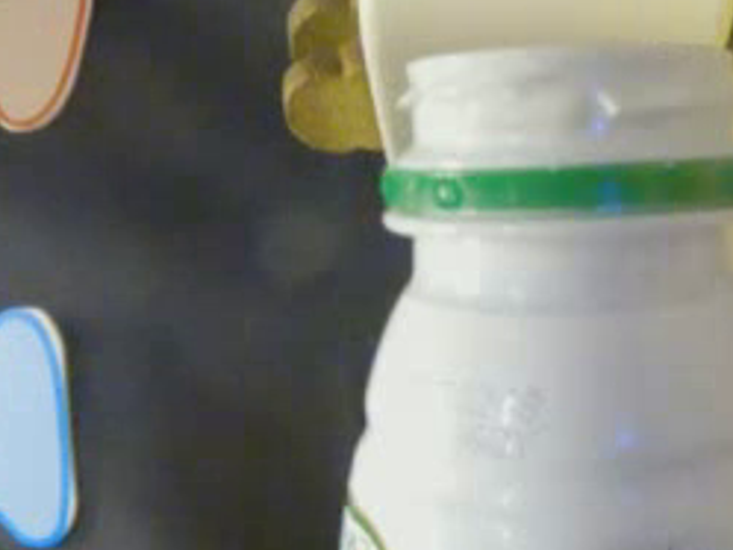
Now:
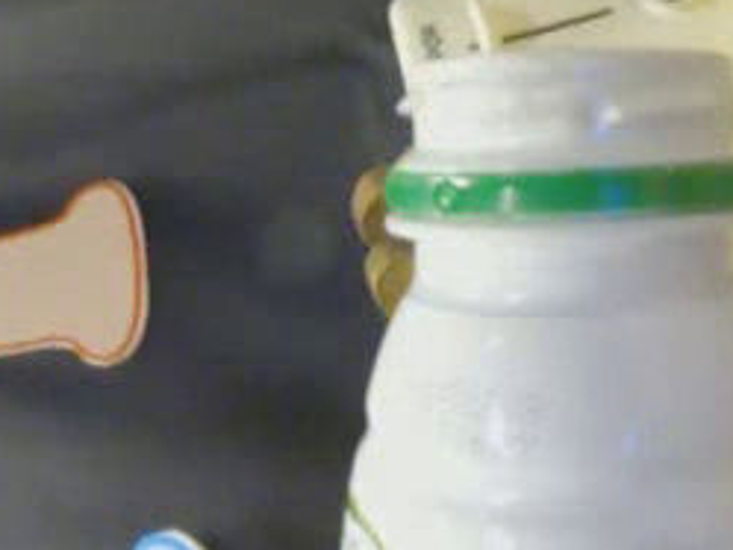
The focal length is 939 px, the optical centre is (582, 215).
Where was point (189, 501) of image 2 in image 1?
[58, 277]
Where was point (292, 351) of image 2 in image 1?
[202, 149]
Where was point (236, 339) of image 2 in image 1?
[151, 128]
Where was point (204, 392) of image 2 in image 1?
[103, 171]
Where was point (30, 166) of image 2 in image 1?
out of view
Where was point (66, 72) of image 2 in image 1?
out of view
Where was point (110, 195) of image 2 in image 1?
out of view
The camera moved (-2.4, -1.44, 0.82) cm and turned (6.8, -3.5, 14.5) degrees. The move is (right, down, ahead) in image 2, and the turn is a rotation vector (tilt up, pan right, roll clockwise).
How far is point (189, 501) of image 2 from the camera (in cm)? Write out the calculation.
Same point in image 1: (58, 277)
Lens distortion: too large to triangulate
Depth ≈ 50.6 cm
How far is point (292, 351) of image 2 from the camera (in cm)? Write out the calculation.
Same point in image 1: (202, 149)
Lens distortion: too large to triangulate
Depth ≈ 54.4 cm
